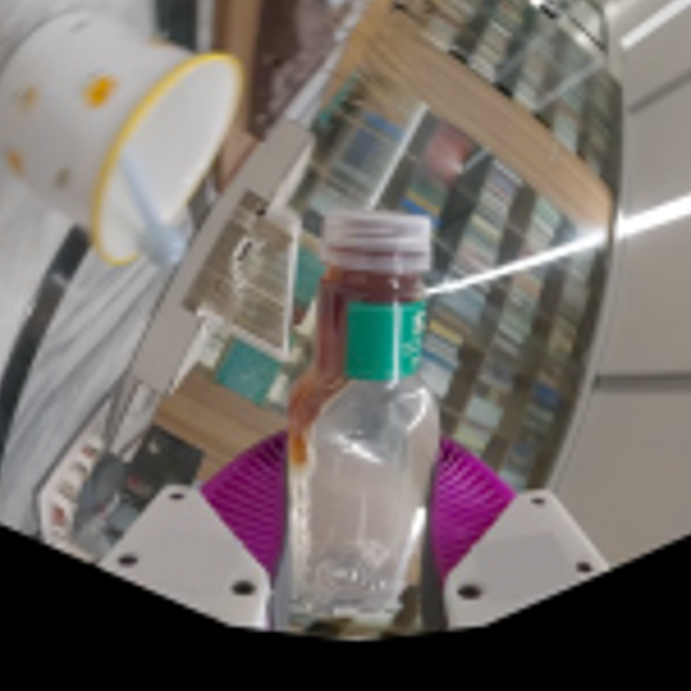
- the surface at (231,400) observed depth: 2.08 meters.
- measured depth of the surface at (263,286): 0.75 meters.
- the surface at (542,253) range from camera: 2.69 meters.
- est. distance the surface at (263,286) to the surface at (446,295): 1.88 meters.
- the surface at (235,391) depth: 2.11 meters.
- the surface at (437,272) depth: 2.44 meters.
